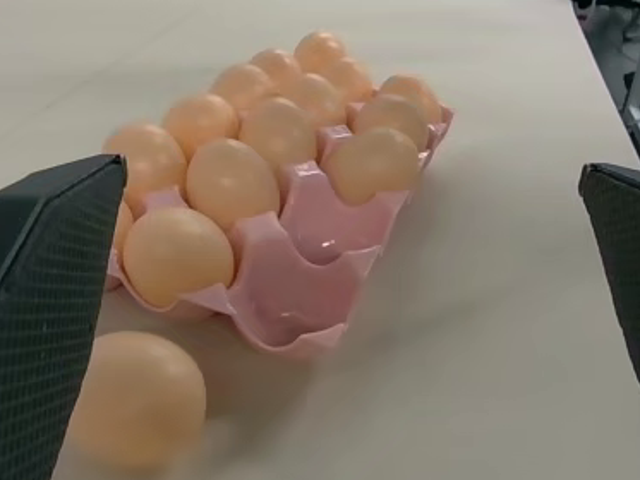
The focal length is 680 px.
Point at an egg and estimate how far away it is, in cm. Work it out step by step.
Location: (138, 417)
Opposite edges: (123, 466), (163, 338)
Apparent size = √((163 − 123)² + (466 − 338)²) = 134 px
Physical size ≈ 3.7 cm
Distance from the camera = focal length × physical size ÷ apparent size = 680 × 3.7 ÷ 134 = 18.8 cm
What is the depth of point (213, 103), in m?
0.302
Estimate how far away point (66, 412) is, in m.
0.079
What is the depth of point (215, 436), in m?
0.221
